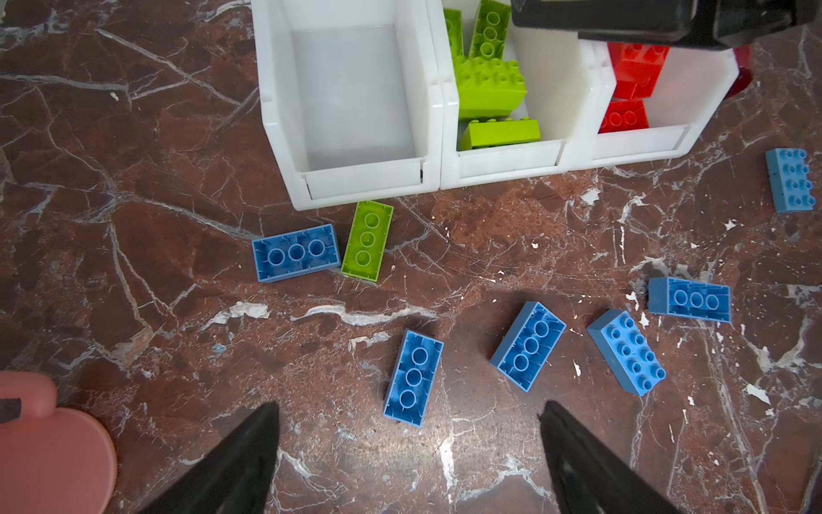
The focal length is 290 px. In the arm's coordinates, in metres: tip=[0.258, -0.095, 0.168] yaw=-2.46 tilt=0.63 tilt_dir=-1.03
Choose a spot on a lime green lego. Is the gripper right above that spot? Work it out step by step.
Lime green lego: pixel (372, 215)
Spot straight below the gripper: (387, 349)
Error right in the image ≈ -0.016 m
Error up in the image ≈ 0.109 m
Image right, in the arm's axes = (cos(yaw), sin(yaw)) = (cos(-2.46), sin(-2.46)) = (-0.777, -0.630)
Image up, in the arm's axes = (-sin(yaw), cos(yaw)) = (0.630, -0.777)
Move = error right * image right + error up * image up = -0.016 * (-0.777, -0.630) + 0.109 * (0.630, -0.777) = (0.081, -0.075) m
New position = tip + move = (0.258, -0.095) + (0.081, -0.075) = (0.339, -0.170) m
Length of the move = sqrt(0.081^2 + (-0.075)^2) = 0.110 m
Lined up (within 0.02 m)? 0.110 >= 0.02, so no
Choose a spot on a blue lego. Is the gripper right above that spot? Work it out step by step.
Blue lego: pixel (421, 350)
Spot straight below the gripper: (387, 349)
Error right in the image ≈ 0.026 m
Error up in the image ≈ 0.001 m
Image right, in the arm's axes = (cos(yaw), sin(yaw)) = (cos(-2.46), sin(-2.46)) = (-0.777, -0.630)
Image up, in the arm's axes = (-sin(yaw), cos(yaw)) = (0.630, -0.777)
Move = error right * image right + error up * image up = 0.026 * (-0.777, -0.630) + 0.001 * (0.630, -0.777) = (-0.020, -0.017) m
New position = tip + move = (0.258, -0.095) + (-0.020, -0.017) = (0.238, -0.112) m
Length of the move = sqrt((-0.020)^2 + (-0.017)^2) = 0.026 m
Lined up (within 0.02 m)? 0.026 >= 0.02, so no
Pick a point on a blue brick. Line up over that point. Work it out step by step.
Blue brick: pixel (529, 341)
Spot straight below the gripper: (387, 349)
Error right in the image ≈ 0.121 m
Error up in the image ≈ 0.006 m
Image right, in the arm's axes = (cos(yaw), sin(yaw)) = (cos(-2.46), sin(-2.46)) = (-0.777, -0.630)
Image up, in the arm's axes = (-sin(yaw), cos(yaw)) = (0.630, -0.777)
Move = error right * image right + error up * image up = 0.121 * (-0.777, -0.630) + 0.006 * (0.630, -0.777) = (-0.090, -0.081) m
New position = tip + move = (0.258, -0.095) + (-0.090, -0.081) = (0.168, -0.176) m
Length of the move = sqrt((-0.090)^2 + (-0.081)^2) = 0.121 m
Lined up already (within 0.02 m)? 0.121 >= 0.02, so no
